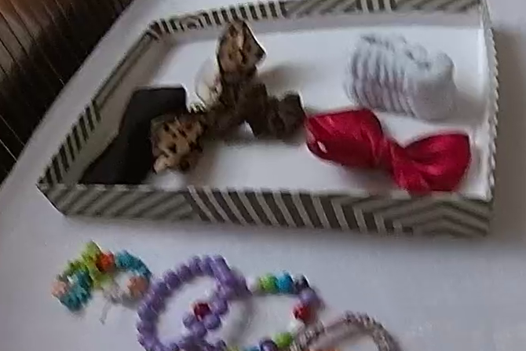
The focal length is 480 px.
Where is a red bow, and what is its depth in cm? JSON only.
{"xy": [346, 136], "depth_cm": 29.1}
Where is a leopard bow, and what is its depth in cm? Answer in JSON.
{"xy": [242, 100], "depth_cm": 33.5}
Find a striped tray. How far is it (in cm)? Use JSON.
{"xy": [307, 37], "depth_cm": 41.1}
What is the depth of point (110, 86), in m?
0.390
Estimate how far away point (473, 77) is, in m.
0.340
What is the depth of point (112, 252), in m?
0.311
